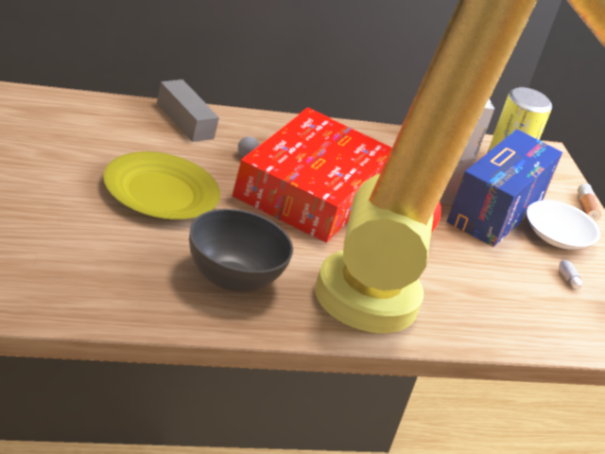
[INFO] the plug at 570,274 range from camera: 1.8 metres
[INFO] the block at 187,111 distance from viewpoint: 1.9 metres
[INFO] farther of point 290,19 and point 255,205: point 290,19
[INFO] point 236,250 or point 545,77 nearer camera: point 236,250
